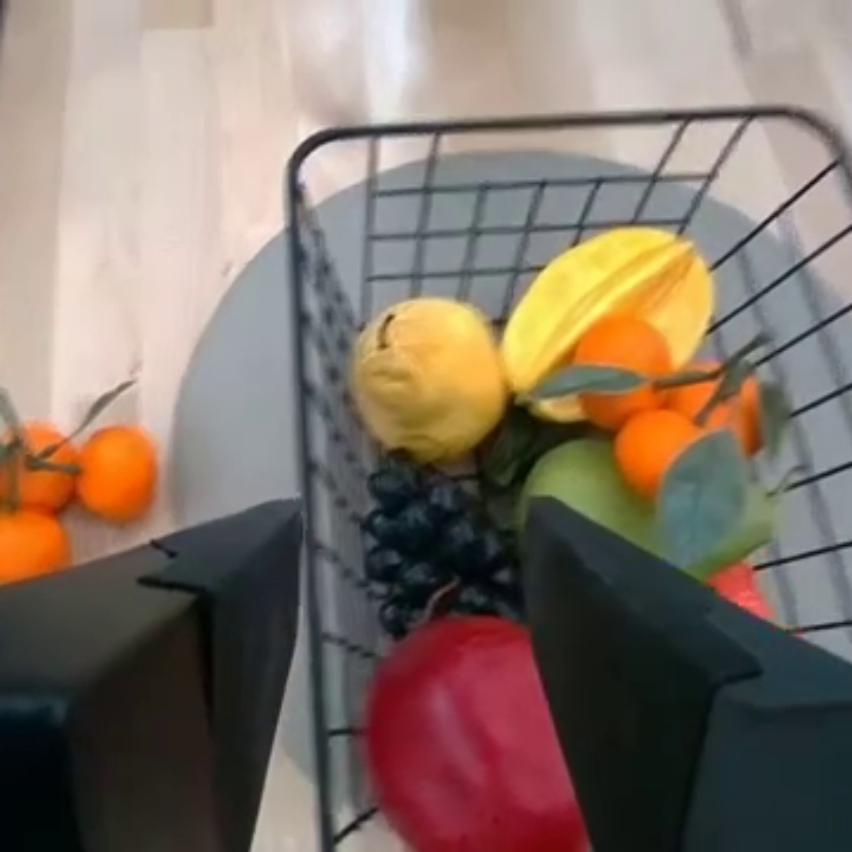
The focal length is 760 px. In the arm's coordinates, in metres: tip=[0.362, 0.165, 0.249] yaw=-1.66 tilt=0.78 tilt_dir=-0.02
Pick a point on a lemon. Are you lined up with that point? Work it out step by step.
Lemon: at (429, 375)
Spot straight below the gripper: (382, 663)
Offset right in the image ≈ 0.023 m
Offset up in the image ≈ 0.117 m
Image right, in the arm's axes = (cos(yaw), sin(yaw)) = (cos(-1.66), sin(-1.66)) = (-0.089, -0.996)
Image up, in the arm's axes = (-sin(yaw), cos(yaw)) = (0.996, -0.089)
Move = offset right × image right + offset up × image up = 0.023 × (-0.089, -0.996) + 0.117 × (0.996, -0.089) = (0.114, -0.033) m
Target = tip + move = (0.362, 0.165) + (0.114, -0.033) = (0.476, 0.132) m
Length of the move = √(0.114² + (-0.033)²) = 0.119 m
Lined up (within 0.02 m)? 0.119 ≥ 0.02, so no
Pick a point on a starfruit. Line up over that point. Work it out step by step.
Starfruit: at (604, 299)
Spot straight below the gripper: (382, 663)
Offset right in the image ≈ 0.096 m
Offset up in the image ≈ 0.146 m
Image right, in the arm's axes = (cos(yaw), sin(yaw)) = (cos(-1.66), sin(-1.66)) = (-0.089, -0.996)
Image up, in the arm's axes = (-sin(yaw), cos(yaw)) = (0.996, -0.089)
Move = offset right × image right + offset up × image up = 0.096 × (-0.089, -0.996) + 0.146 × (0.996, -0.089) = (0.137, -0.109) m
Target = tip + move = (0.362, 0.165) + (0.137, -0.109) = (0.499, 0.056) m
Length of the move = √(0.137² + (-0.109)²) = 0.175 m
Lined up already (within 0.02 m)? 0.175 ≥ 0.02, so no
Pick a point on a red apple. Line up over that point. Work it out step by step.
Red apple: at (476, 734)
Spot straight below the gripper: (382, 663)
Offset right in the image ≈ 0.025 m
Offset up in the image ≈ -0.022 m
Image right, in the arm's axes = (cos(yaw), sin(yaw)) = (cos(-1.66), sin(-1.66)) = (-0.089, -0.996)
Image up, in the arm's axes = (-sin(yaw), cos(yaw)) = (0.996, -0.089)
Move = offset right × image right + offset up × image up = 0.025 × (-0.089, -0.996) + (-0.022) × (0.996, -0.089) = (-0.024, -0.023) m
Target = tip + move = (0.362, 0.165) + (-0.024, -0.023) = (0.338, 0.142) m
Length of the move = √((-0.024)² + (-0.023)²) = 0.033 m
Lined up already (within 0.02 m)? 0.033 ≥ 0.02, so no
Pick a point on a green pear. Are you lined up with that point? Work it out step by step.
Green pear: at (604, 493)
Spot straight below the gripper: (382, 663)
Offset right in the image ≈ 0.087 m
Offset up in the image ≈ 0.066 m
Image right, in the arm's axes = (cos(yaw), sin(yaw)) = (cos(-1.66), sin(-1.66)) = (-0.089, -0.996)
Image up, in the arm's axes = (-sin(yaw), cos(yaw)) = (0.996, -0.089)
Move = offset right × image right + offset up × image up = 0.087 × (-0.089, -0.996) + 0.066 × (0.996, -0.089) = (0.058, -0.093) m
Target = tip + move = (0.362, 0.165) + (0.058, -0.093) = (0.420, 0.072) m
Length of the move = √(0.058² + (-0.093)²) = 0.110 m
Lined up (within 0.02 m)? 0.110 ≥ 0.02, so no
